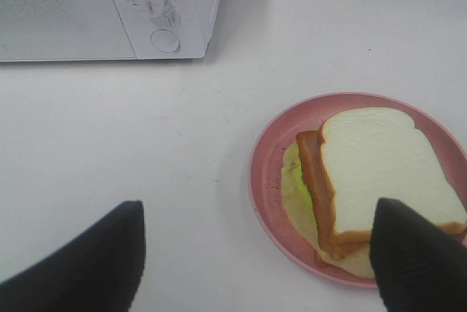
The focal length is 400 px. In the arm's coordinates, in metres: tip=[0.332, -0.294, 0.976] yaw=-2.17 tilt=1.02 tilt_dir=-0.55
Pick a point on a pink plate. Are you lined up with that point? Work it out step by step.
Pink plate: pixel (270, 151)
Spot straight below the gripper: below the picture
Error right in the picture ~ 0.002 m
Error up in the picture ~ 0.185 m
Picture right, in the arm's axes = (cos(yaw), sin(yaw)) = (cos(-2.17), sin(-2.17)) = (-0.564, -0.826)
Picture up, in the arm's axes = (-sin(yaw), cos(yaw)) = (0.826, -0.564)
Move = error right * picture right + error up * picture up = 0.002 * (-0.564, -0.826) + 0.185 * (0.826, -0.564) = (0.152, -0.106) m
Target = tip + move = (0.332, -0.294) + (0.152, -0.106) = (0.484, -0.400) m
Length of the move = sqrt(0.152**2 + (-0.106)**2) = 0.185 m
Lined up (within 0.02 m)? 0.185 >= 0.02, so no
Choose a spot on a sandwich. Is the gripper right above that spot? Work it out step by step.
Sandwich: pixel (378, 180)
Spot straight below the gripper: below the picture
Error right in the picture ~ 0.094 m
Error up in the picture ~ 0.121 m
Picture right, in the arm's axes = (cos(yaw), sin(yaw)) = (cos(-2.17), sin(-2.17)) = (-0.564, -0.826)
Picture up, in the arm's axes = (-sin(yaw), cos(yaw)) = (0.826, -0.564)
Move = error right * picture right + error up * picture up = 0.094 * (-0.564, -0.826) + 0.121 * (0.826, -0.564) = (0.047, -0.146) m
Target = tip + move = (0.332, -0.294) + (0.047, -0.146) = (0.379, -0.440) m
Length of the move = sqrt(0.047**2 + (-0.146)**2) = 0.153 m
Lined up (within 0.02 m)? 0.153 >= 0.02, so no
